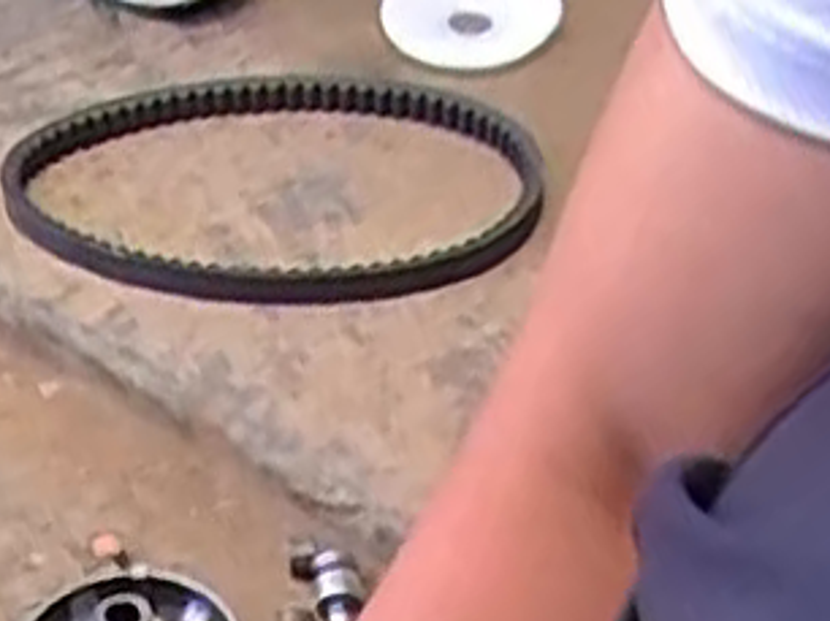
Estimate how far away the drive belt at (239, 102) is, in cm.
89.7
